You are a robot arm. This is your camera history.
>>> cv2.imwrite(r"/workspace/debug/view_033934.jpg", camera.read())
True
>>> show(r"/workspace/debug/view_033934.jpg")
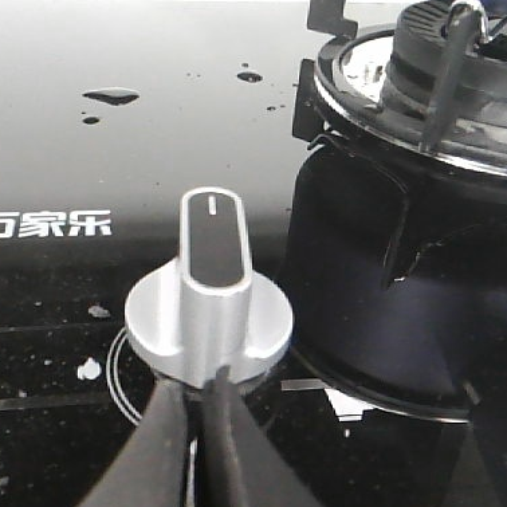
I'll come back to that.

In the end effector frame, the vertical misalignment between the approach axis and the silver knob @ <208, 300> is 1.1 cm up.
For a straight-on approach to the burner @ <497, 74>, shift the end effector 12.3 cm right and 4.1 cm up.
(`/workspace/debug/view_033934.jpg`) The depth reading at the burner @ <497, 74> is 26.5 cm.
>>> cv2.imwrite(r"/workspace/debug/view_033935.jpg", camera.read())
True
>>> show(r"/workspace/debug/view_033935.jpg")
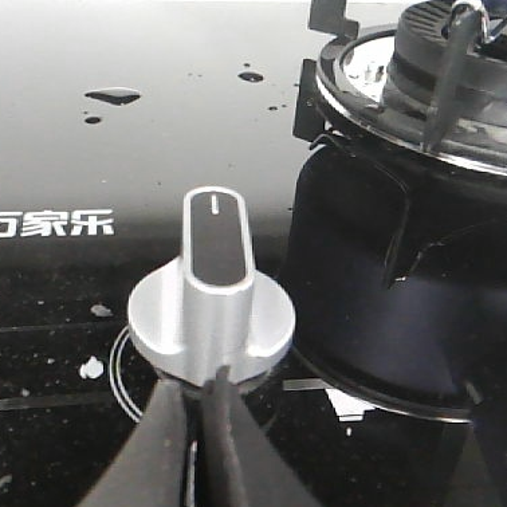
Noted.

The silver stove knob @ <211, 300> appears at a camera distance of 14.0 cm.
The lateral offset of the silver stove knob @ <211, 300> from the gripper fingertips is 0.4 cm right.
